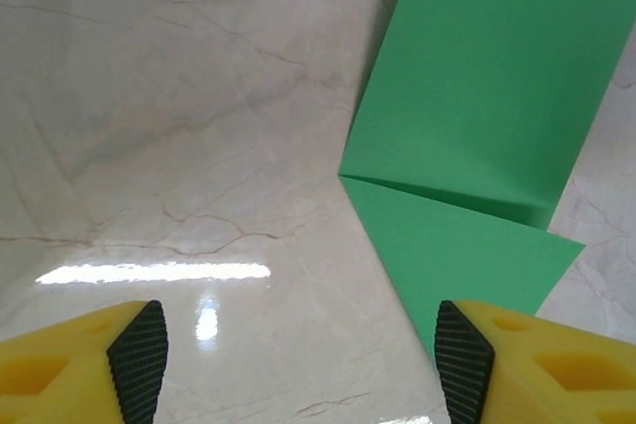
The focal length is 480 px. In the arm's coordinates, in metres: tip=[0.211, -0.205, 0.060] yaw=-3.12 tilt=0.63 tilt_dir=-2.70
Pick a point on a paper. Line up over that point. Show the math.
Paper: pixel (498, 56)
Going straight down, the gripper lands at: (207, 245)
Error right in the picture ≈ 0.094 m
Error up in the picture ≈ 0.048 m
Picture right, in the arm's axes = (cos(yaw), sin(yaw)) = (cos(-3.12), sin(-3.12)) = (-1.000, -0.022)
Picture up, in the arm's axes = (-sin(yaw), cos(yaw)) = (0.022, -1.000)
Move = error right * picture right + error up * picture up = 0.094 * (-1.000, -0.022) + 0.048 * (0.022, -1.000) = (-0.093, -0.050) m
Target = tip + move = (0.211, -0.205) + (-0.093, -0.050) = (0.118, -0.255) m
Length of the move = sqrt((-0.093)^2 + (-0.050)^2) = 0.106 m
Lined up already (within 0.02 m)? 0.106 >= 0.02, so no
